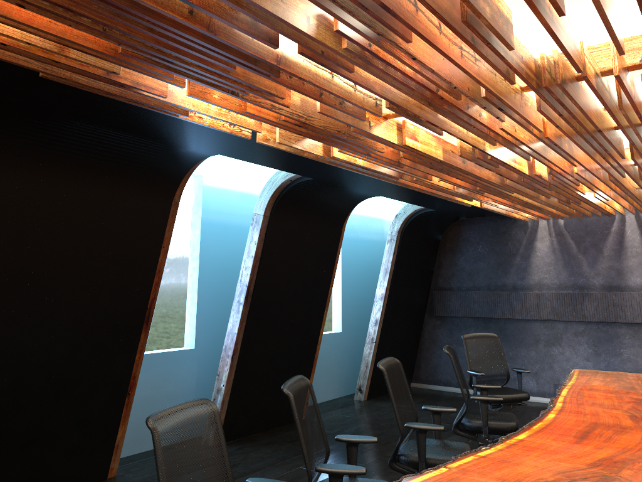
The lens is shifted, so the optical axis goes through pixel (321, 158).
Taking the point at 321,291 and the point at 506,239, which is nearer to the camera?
the point at 321,291

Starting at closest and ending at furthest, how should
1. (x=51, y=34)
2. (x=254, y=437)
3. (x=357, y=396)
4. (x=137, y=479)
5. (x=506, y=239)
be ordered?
(x=51, y=34) < (x=137, y=479) < (x=254, y=437) < (x=357, y=396) < (x=506, y=239)

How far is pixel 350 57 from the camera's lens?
2.71m

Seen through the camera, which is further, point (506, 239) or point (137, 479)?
point (506, 239)

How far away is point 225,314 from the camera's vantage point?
24.5ft

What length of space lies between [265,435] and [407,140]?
4587mm

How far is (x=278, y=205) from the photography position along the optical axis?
6666mm

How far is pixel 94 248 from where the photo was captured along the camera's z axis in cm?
489

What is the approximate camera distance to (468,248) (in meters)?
10.1

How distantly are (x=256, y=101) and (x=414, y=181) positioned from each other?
2.98 m

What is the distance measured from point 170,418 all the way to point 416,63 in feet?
7.09

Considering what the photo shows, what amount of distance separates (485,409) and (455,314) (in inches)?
195

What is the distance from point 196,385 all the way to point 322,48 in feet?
18.6

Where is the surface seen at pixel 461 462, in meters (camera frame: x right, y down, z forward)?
(0.82, 1.78, 3.22)

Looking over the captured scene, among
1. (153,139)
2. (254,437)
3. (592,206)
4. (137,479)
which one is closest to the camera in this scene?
(153,139)

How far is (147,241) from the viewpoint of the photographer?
209 inches

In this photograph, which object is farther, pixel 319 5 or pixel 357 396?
pixel 357 396

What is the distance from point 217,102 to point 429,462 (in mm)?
3063

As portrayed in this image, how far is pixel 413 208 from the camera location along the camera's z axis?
29.8 feet

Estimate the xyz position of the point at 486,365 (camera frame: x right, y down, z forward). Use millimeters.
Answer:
(2113, 2646, 7032)

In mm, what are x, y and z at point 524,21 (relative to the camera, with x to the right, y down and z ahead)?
(1367, -923, 3696)

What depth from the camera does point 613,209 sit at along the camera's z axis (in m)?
7.91

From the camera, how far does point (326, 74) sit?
3.16m
